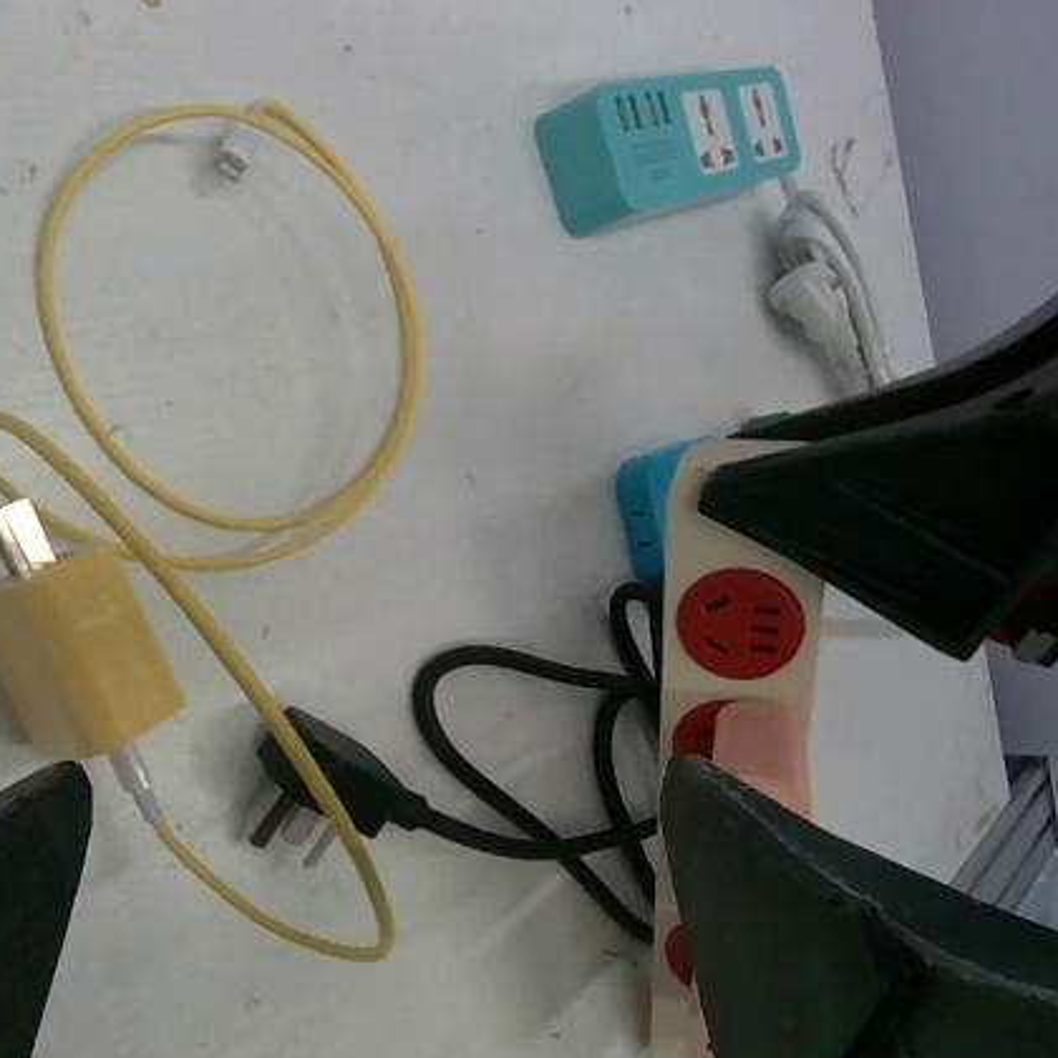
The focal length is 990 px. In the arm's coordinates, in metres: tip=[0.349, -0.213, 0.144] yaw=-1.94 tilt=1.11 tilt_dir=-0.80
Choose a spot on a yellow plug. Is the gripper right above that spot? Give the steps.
Yellow plug: at (66, 631)
Where the gripper would land: (123, 749)
Offset right in the picture ≈ -0.014 m
Offset up in the picture ≈ 0.025 m
Picture right, in the arm's axes = (cos(yaw), sin(yaw)) = (cos(-1.94), sin(-1.94)) = (-0.361, -0.933)
Picture up, in the arm's axes = (-sin(yaw), cos(yaw)) = (0.933, -0.361)
Move = offset right · picture right + offset up · picture up = -0.014 · (-0.361, -0.933) + 0.025 · (0.933, -0.361) = (0.028, 0.004) m
New position = tip + move = (0.349, -0.213) + (0.028, 0.004) = (0.377, -0.209) m
Distance to move = √(0.028² + 0.004²) = 0.028 m
Lined up (within 0.02 m)? 0.028 ≥ 0.02, so no
